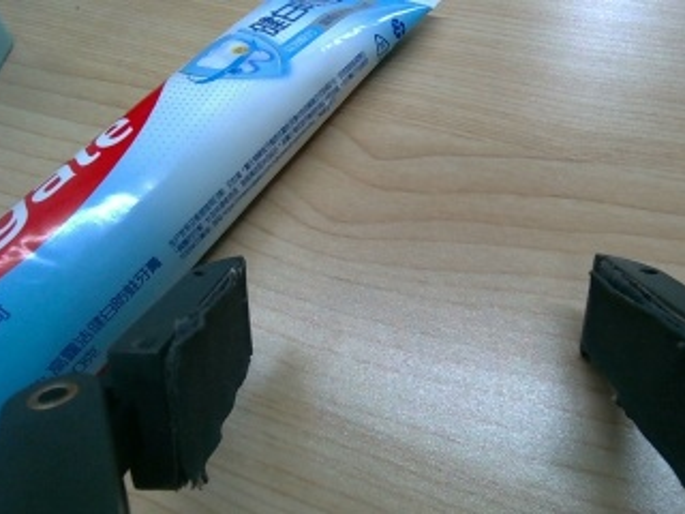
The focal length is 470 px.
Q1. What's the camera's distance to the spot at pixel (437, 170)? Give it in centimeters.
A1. 13.5

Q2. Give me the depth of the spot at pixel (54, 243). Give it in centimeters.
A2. 10.2

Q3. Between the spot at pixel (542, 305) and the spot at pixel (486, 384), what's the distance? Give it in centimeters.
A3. 2.4

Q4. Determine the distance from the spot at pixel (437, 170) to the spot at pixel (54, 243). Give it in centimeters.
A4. 9.7

